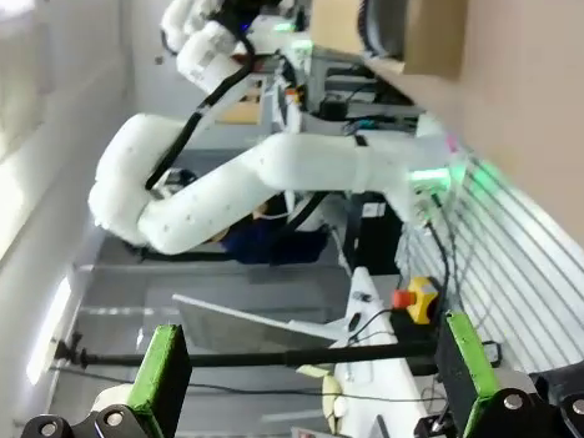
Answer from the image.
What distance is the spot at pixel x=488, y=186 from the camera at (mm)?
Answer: About 751 millimeters from the camera.
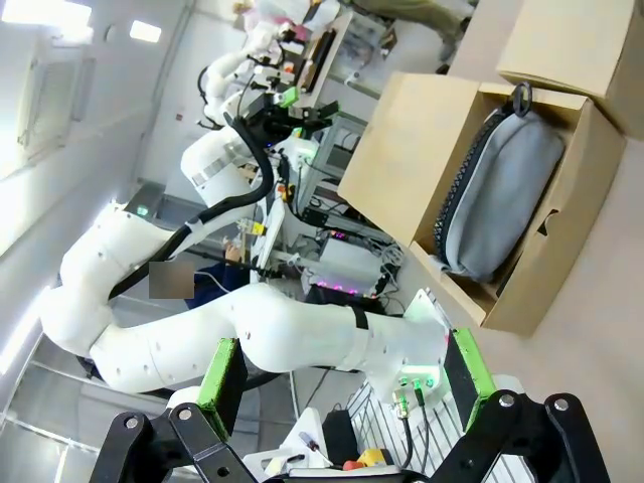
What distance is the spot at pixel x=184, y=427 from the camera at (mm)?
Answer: About 90 millimeters from the camera.
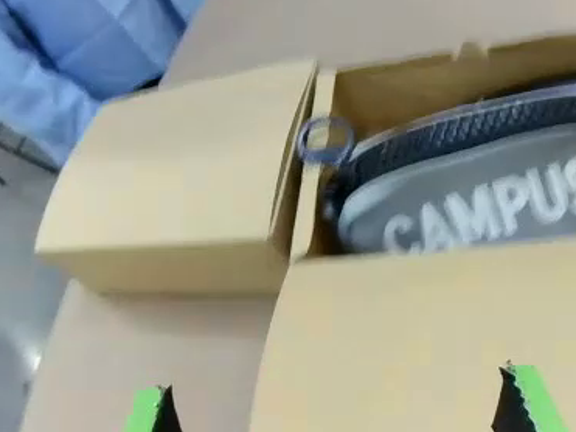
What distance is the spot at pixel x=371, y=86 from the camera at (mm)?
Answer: About 449 millimeters from the camera.
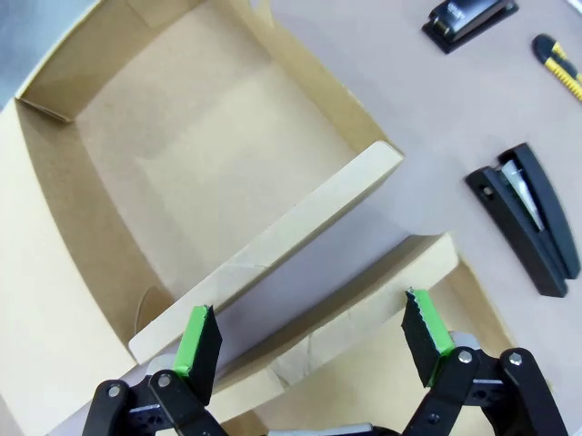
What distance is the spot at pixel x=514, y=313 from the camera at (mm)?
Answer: About 223 millimeters from the camera.
